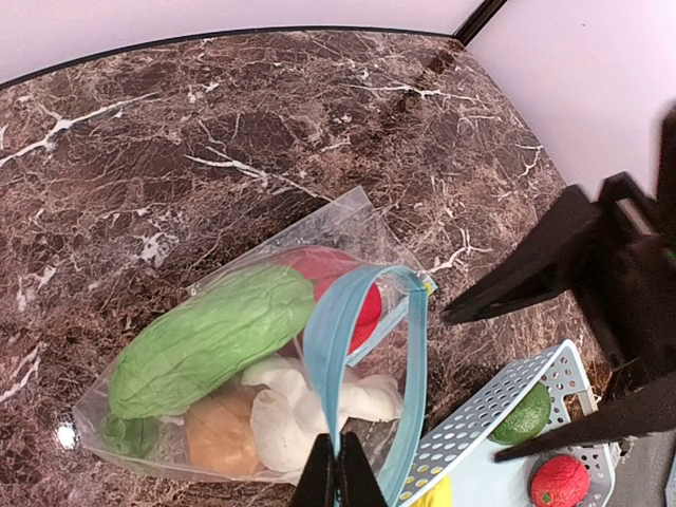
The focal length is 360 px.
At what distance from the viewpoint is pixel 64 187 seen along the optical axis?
247 millimetres

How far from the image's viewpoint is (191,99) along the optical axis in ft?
1.081

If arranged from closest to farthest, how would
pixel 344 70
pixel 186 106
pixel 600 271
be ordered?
pixel 600 271, pixel 186 106, pixel 344 70

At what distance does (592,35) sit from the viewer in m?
0.487

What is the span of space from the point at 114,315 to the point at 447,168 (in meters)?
0.410

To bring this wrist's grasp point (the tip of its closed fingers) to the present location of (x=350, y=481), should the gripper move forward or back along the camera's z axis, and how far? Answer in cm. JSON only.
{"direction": "back", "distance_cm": 2.5}

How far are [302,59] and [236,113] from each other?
0.469ft

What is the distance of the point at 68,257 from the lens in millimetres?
232

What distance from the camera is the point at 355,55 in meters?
0.468

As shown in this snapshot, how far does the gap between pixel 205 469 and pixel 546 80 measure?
837 millimetres

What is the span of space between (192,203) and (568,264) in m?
0.275

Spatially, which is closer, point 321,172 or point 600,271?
point 600,271

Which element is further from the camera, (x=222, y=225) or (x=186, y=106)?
(x=186, y=106)

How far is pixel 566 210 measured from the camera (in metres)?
0.123

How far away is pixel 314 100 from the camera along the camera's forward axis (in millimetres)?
395

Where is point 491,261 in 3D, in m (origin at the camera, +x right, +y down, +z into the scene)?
(0.200, 0.008, 0.416)

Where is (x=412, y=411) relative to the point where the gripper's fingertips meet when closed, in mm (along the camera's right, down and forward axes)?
(38, 22, 70)

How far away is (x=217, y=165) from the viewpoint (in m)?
0.314

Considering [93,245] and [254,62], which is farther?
[254,62]

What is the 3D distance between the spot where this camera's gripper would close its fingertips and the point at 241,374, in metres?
0.076

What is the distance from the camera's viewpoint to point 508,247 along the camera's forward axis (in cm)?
44.1

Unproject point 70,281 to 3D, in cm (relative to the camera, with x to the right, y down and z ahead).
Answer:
(-19.6, 2.0, 22.7)

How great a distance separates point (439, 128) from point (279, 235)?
0.305 m

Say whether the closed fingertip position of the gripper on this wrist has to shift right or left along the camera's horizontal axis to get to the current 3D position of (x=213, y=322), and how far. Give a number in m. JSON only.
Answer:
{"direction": "left", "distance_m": 0.053}

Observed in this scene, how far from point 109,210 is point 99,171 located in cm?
4.1

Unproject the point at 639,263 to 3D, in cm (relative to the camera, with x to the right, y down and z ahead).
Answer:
(11.6, 0.3, 10.1)

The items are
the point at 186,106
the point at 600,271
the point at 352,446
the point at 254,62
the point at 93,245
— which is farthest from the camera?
the point at 254,62
